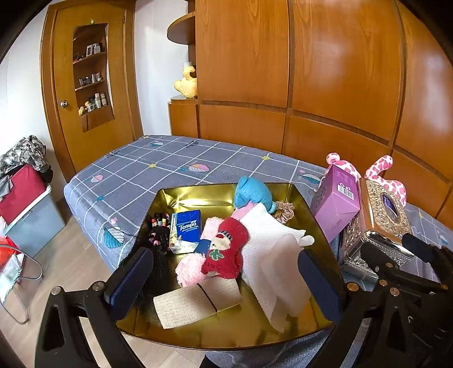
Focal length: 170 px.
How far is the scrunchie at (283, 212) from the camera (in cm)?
33.1
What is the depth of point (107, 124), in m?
1.381
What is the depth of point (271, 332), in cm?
16.5
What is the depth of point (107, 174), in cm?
51.2
